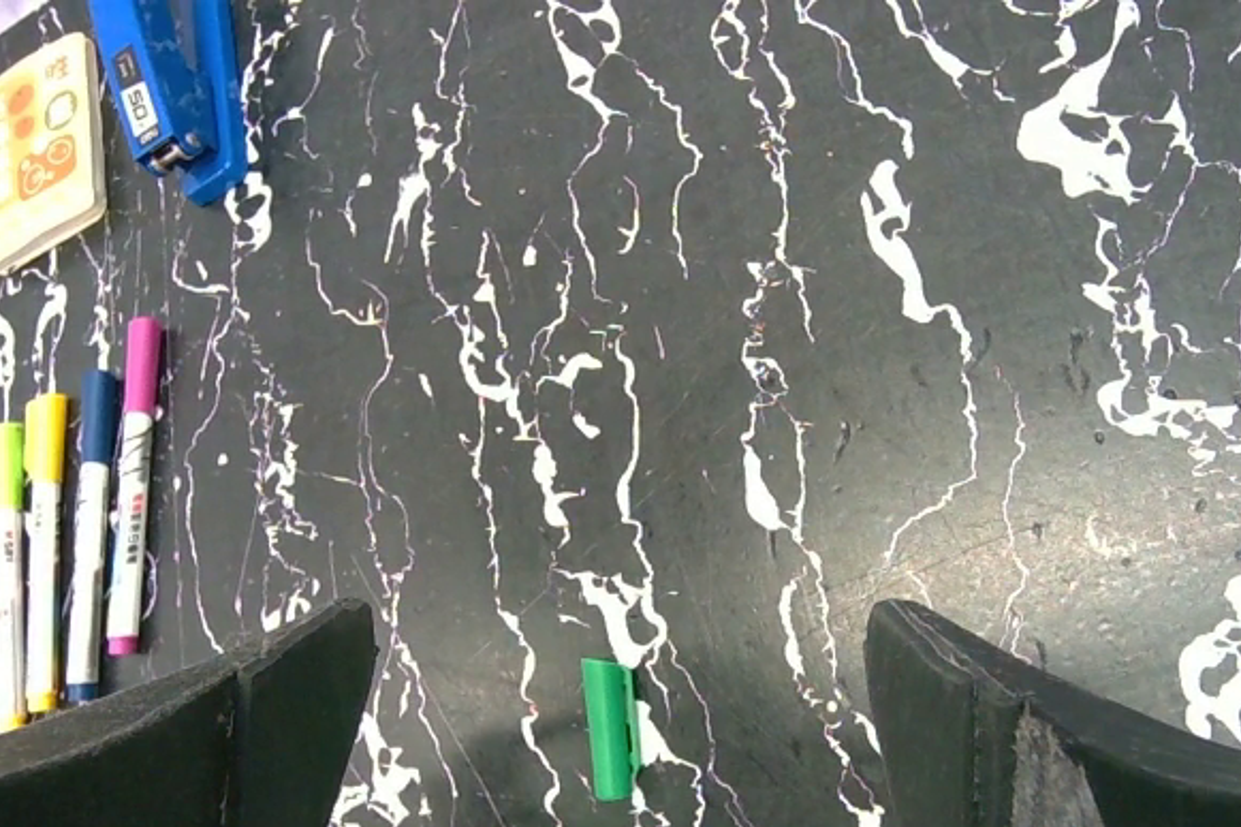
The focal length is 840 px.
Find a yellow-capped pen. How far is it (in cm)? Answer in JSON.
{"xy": [48, 415], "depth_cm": 37.4}
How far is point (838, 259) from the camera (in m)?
0.251
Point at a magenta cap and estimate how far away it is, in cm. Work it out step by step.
Location: (146, 336)
Endpoints: (138, 410), (147, 316)
Span in the image = √((147 - 138)² + (410 - 316)²) = 94 px
Actual span ≈ 4.1 cm
Depth = focal length · actual span / span in the image = 840 · 4.1 / 94 = 36.6 cm
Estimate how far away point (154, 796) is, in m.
0.081
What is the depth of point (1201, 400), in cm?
20.9
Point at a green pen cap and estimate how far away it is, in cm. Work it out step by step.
Location: (607, 682)
Endpoints: (606, 661), (620, 797)
Span in the image = √((620 - 606)² + (797 - 661)²) = 137 px
Actual span ≈ 3.9 cm
Depth = focal length · actual span / span in the image = 840 · 3.9 / 137 = 23.9 cm
